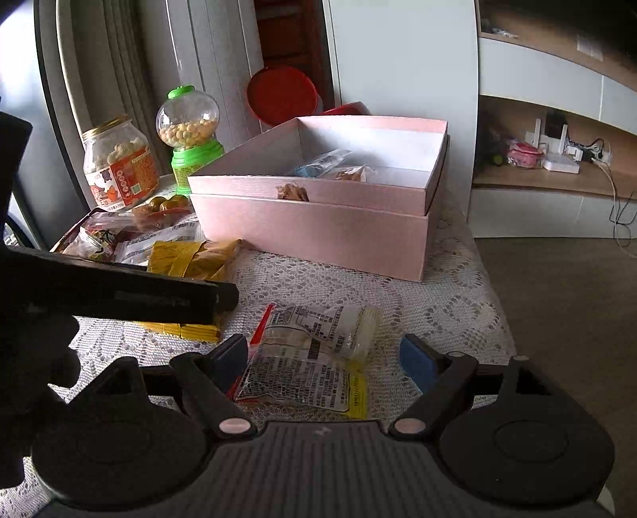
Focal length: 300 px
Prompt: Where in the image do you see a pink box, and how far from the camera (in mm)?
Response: (319,235), 204 mm

